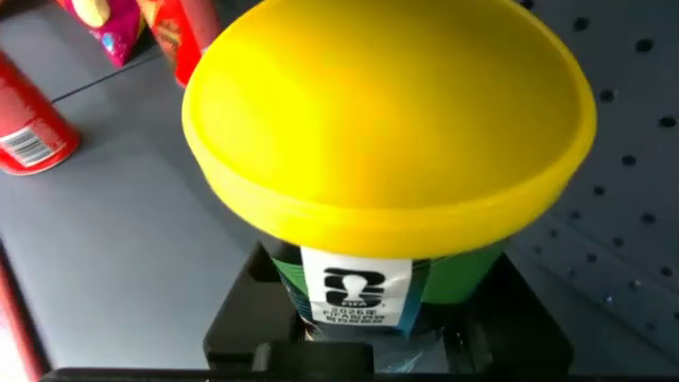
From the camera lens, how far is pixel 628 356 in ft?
0.732

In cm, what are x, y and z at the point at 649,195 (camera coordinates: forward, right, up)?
(18.4, 16.2, -0.2)

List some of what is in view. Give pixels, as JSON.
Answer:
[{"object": "can", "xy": [387, 138]}]

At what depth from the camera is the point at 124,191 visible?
30.9 centimetres

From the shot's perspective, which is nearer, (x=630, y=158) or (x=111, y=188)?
(x=630, y=158)

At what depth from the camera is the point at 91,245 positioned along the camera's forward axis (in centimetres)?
27.6

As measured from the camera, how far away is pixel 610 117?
0.582 ft

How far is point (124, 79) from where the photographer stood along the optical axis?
0.408 meters

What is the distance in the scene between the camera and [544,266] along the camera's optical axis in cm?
25.2

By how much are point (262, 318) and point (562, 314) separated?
238mm

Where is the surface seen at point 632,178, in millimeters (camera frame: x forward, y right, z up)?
(185, 154, 7)

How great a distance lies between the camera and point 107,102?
382 millimetres

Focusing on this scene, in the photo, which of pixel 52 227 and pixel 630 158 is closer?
pixel 630 158

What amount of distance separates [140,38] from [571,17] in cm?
47.5

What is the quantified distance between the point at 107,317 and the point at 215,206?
110mm

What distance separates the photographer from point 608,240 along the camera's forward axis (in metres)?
0.213

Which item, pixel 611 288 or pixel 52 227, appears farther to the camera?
pixel 52 227
